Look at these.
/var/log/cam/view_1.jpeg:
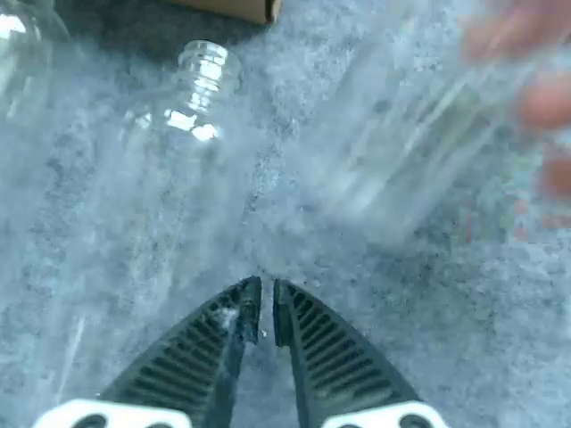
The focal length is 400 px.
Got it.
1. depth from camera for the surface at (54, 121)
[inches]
5.4 inches.
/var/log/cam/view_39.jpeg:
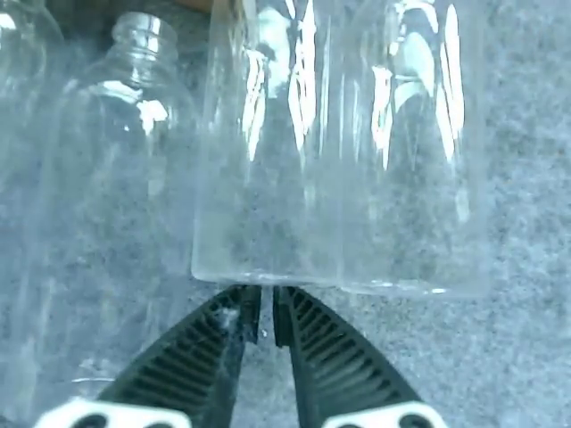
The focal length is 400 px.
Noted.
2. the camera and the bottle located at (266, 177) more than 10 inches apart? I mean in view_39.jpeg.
No.
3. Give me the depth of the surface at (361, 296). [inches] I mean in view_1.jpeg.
5.3 inches.
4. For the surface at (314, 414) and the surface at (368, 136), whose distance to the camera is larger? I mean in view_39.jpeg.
The surface at (368, 136).
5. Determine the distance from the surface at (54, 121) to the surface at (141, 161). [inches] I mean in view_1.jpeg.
1.3 inches.
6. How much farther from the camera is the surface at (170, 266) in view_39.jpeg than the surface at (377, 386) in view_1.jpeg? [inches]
1.9 inches.
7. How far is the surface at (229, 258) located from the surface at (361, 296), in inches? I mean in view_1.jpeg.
1.8 inches.
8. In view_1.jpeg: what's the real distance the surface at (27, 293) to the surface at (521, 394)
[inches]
6.5 inches.
